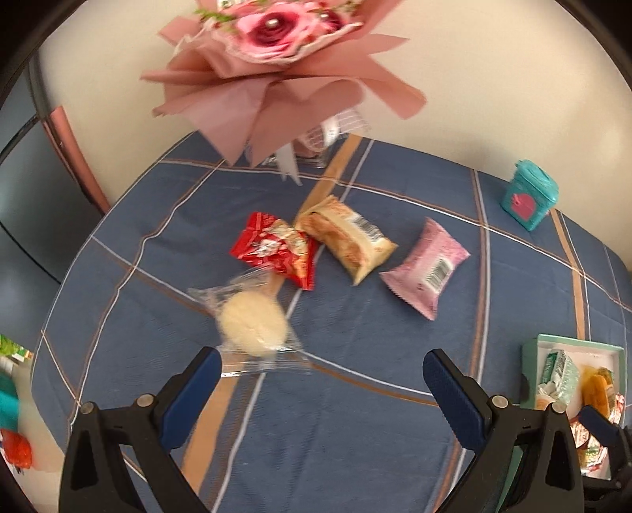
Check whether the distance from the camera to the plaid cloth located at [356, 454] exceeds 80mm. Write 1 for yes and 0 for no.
1
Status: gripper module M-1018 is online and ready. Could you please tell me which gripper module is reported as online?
The module reported as online is M-1018.
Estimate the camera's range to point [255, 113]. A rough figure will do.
~210mm
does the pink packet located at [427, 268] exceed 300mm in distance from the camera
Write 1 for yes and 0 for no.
0
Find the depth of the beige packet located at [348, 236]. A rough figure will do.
~226mm
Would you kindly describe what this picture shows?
A two-fingered black gripper is held over a table with a blue checked cloth, on which there are several wrapped snacks, a bouquet wrapped in pink, a small teal container and an open box of packets.
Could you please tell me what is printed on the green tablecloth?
The tablecloth is actually blue rather than green, and it has a pattern of white, tan and brown lines.
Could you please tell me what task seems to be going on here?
The gripper seems to be about to pick up or sort the small wrapped snacks on the table.
